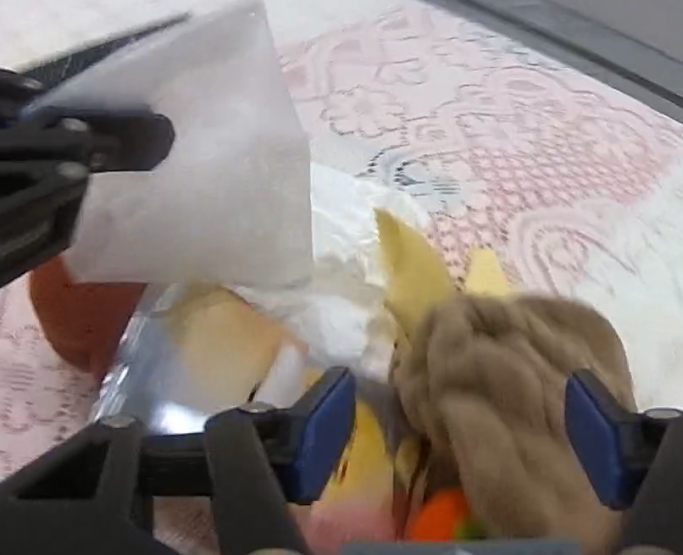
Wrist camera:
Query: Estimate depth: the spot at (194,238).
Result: 21 centimeters
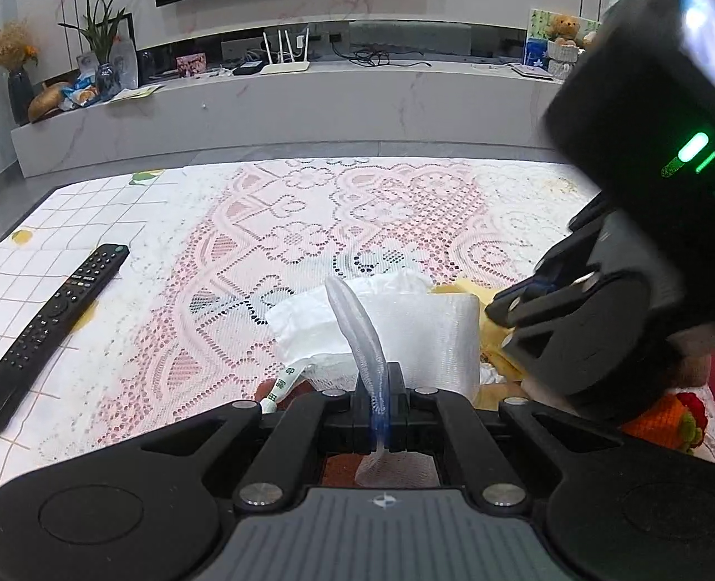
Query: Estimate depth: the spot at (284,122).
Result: 153 centimeters
